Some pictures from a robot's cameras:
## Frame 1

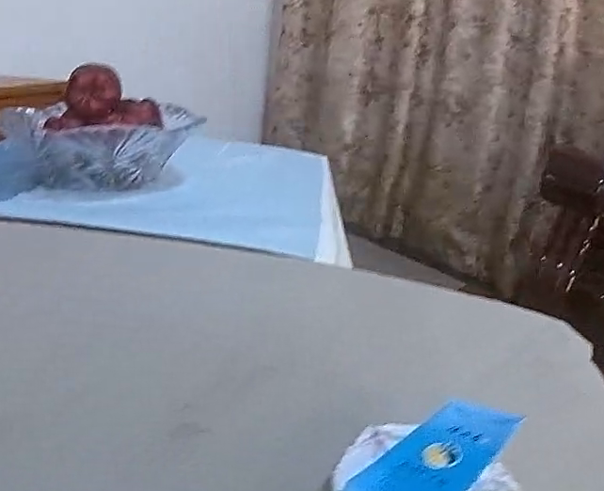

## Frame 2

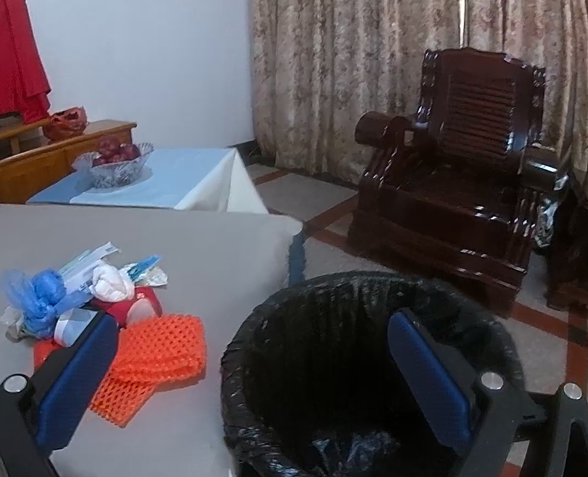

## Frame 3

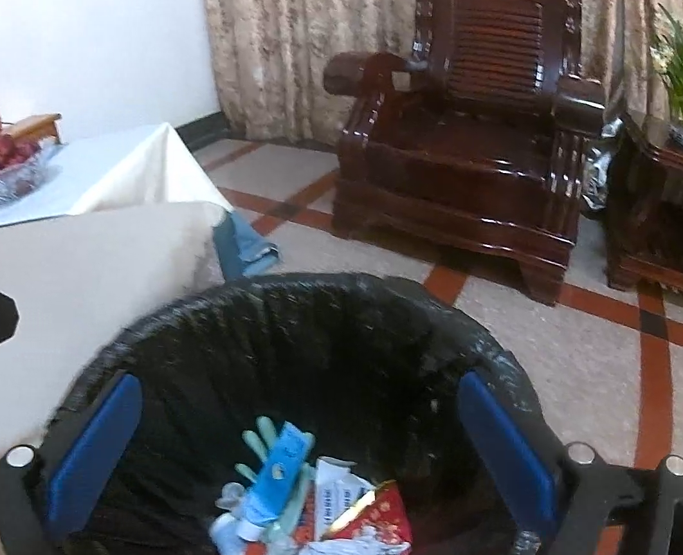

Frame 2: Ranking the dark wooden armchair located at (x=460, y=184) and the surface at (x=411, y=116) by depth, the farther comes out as the surface at (x=411, y=116).
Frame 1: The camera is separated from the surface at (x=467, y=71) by 2.1 metres.
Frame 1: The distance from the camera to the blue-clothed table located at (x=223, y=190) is 0.7 metres.
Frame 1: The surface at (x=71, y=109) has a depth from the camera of 0.7 metres.
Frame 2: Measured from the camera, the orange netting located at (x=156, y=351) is 0.3 metres away.
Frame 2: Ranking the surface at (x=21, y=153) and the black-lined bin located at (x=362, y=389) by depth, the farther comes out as the surface at (x=21, y=153).
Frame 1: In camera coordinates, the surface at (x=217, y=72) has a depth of 2.5 metres.
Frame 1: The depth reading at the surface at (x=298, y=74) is 2.6 metres.
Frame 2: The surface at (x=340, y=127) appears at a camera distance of 2.3 metres.
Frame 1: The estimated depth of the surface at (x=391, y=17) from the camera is 2.2 metres.
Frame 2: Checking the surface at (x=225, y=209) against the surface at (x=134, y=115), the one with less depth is the surface at (x=225, y=209).
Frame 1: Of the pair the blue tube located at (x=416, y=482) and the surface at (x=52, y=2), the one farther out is the surface at (x=52, y=2).
